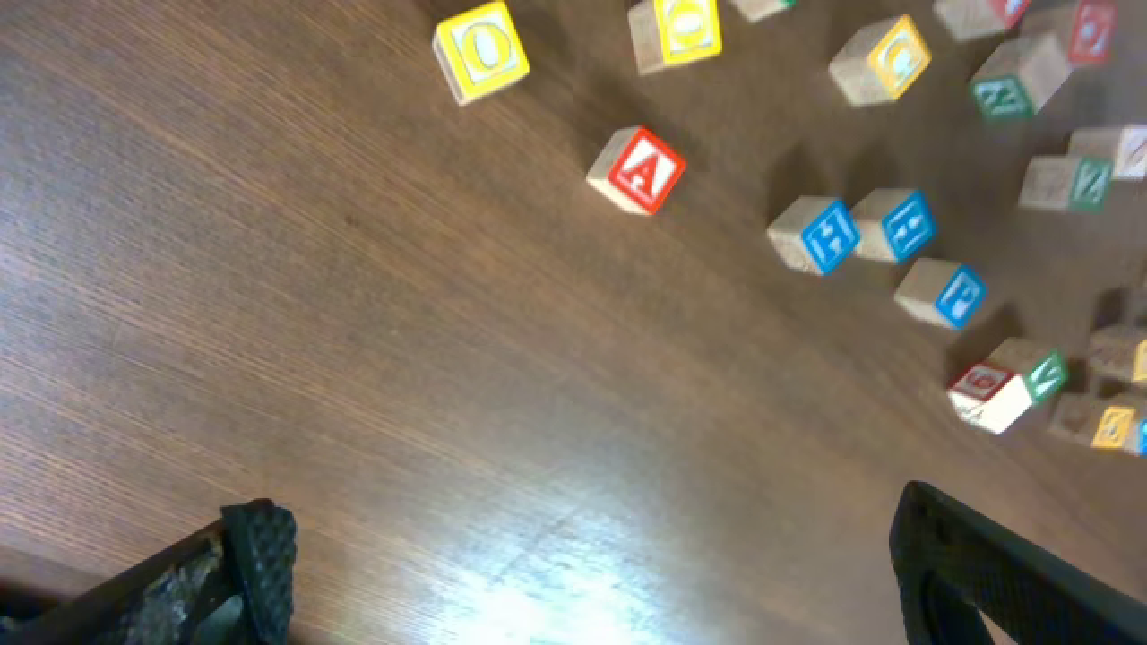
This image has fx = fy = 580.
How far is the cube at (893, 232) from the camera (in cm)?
33.4
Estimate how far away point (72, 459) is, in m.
0.257
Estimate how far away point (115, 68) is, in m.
0.229
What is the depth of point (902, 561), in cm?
9.1
